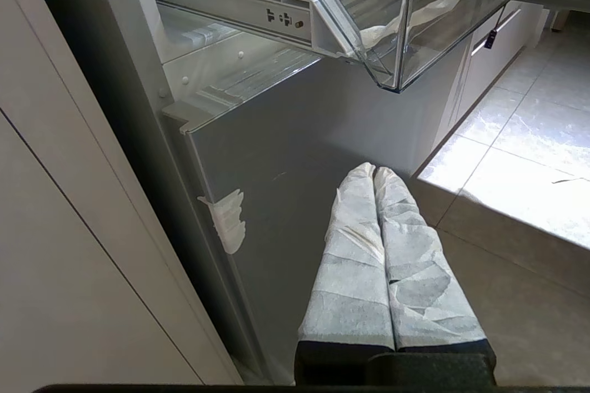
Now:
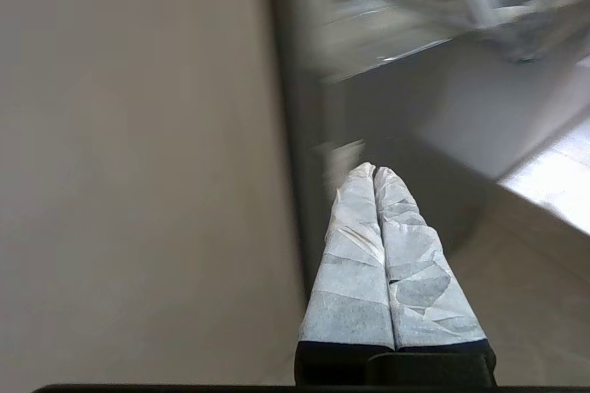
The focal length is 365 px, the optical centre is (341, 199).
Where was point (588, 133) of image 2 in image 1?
[484, 114]
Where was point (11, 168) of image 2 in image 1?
out of view
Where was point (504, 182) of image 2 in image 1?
[420, 175]
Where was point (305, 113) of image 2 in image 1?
[163, 170]
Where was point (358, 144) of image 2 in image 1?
[237, 194]
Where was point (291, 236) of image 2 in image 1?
[190, 300]
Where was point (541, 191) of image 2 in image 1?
[455, 178]
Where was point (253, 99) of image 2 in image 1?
[83, 170]
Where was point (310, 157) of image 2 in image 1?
[186, 216]
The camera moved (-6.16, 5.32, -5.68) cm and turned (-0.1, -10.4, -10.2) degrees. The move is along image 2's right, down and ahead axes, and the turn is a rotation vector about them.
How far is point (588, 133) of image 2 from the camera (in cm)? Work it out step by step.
Match in image 1: (484, 114)
Lens distortion: small
Without the rotation = (484, 114) rotated by (0.1, 10.4, 10.2) degrees = (582, 140)
Shift in y = 140 - 133 = 7 px, too small to triangulate
Depth by eye ≈ 172.1 cm
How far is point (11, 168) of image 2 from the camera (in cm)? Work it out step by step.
Match in image 1: out of view, so can't triangulate
Depth by eye ≈ 30.5 cm
